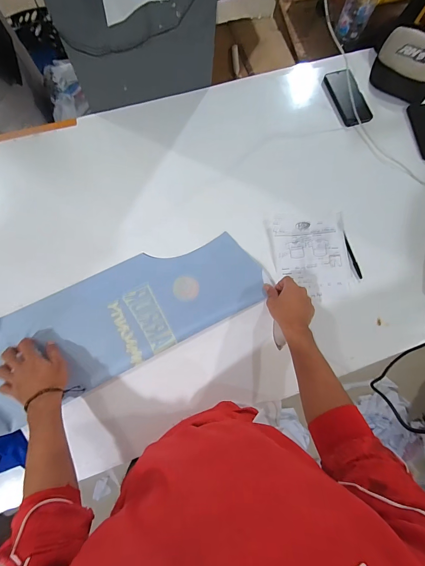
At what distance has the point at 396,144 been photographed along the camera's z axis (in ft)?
2.469

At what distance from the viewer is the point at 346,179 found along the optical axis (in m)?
0.712

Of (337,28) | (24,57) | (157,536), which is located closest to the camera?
(157,536)

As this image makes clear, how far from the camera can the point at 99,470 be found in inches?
21.04

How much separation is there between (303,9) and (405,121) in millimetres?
726

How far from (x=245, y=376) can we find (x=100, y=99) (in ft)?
2.349

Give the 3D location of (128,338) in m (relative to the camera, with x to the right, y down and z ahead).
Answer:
(-0.178, 0.118, 0.598)

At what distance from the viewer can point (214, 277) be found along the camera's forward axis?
0.639m

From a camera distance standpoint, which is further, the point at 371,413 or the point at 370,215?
the point at 371,413

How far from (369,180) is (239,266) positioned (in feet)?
1.314

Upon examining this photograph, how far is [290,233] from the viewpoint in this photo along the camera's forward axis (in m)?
0.676

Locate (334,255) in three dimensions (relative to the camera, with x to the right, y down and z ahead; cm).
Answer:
(28.7, -6.5, 66.9)

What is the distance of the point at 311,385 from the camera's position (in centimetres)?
47.2

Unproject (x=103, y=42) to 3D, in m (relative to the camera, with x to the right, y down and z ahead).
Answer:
(-0.215, -0.476, 0.560)

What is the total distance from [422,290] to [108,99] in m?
0.868

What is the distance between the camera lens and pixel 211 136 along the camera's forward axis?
0.727 metres

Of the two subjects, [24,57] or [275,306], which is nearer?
[275,306]

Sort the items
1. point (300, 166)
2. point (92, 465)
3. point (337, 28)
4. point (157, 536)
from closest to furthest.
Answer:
1. point (157, 536)
2. point (92, 465)
3. point (300, 166)
4. point (337, 28)

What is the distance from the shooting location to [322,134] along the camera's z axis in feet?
2.504

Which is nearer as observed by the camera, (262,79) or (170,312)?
(170,312)

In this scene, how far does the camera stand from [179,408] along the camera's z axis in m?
0.577

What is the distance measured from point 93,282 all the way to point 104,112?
1.403 ft

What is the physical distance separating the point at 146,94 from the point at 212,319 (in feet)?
1.902
